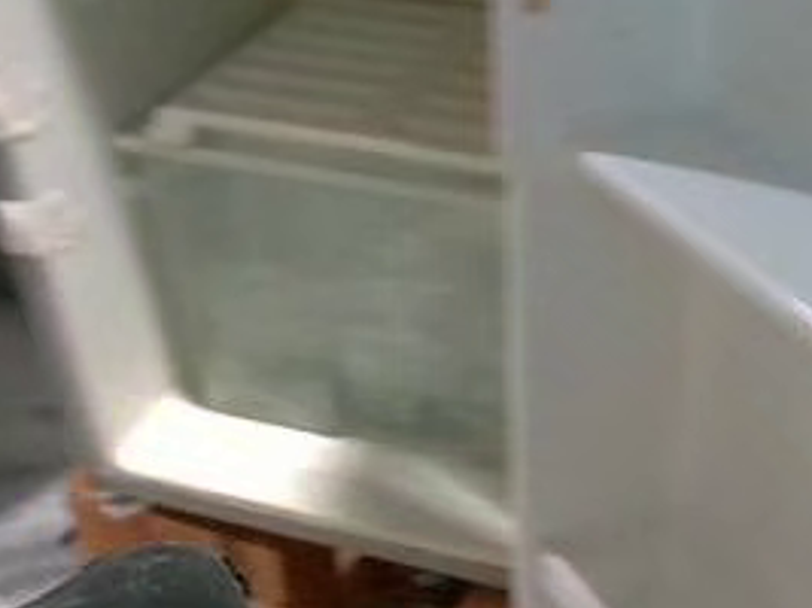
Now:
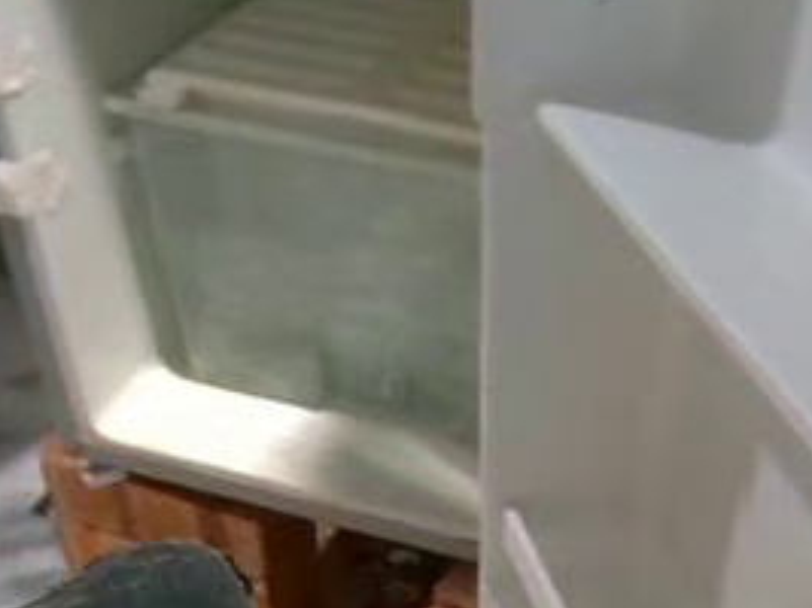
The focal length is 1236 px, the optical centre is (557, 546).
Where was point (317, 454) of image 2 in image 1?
[336, 481]
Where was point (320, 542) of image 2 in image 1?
[341, 569]
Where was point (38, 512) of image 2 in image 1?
[64, 544]
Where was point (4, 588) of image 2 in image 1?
out of view
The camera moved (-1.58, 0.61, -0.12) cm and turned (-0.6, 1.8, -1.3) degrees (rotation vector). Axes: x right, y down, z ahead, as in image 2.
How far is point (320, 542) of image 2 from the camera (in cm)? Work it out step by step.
Match in image 1: (341, 569)
Lens distortion: small
Corrected for the turn = (341, 569) rotated by (0.6, -1.8, 1.3) degrees = (300, 551)
Disparity in x = 300 - 320 = -20 px
Pixels from centre = 300 - 557 = -257 px
Depth = (focal length · move right - pixels from centre · move ahead) / disparity = (1236 · (-1.58) - (-257) · (-0.12)) / (-20) = (-1952.88 - 30.84) / (-20) = -1983.72 / (-20) = 99.2 cm
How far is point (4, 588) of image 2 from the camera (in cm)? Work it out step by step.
Match in image 1: out of view, so can't triangulate
Estimated depth ≈ 110.7 cm
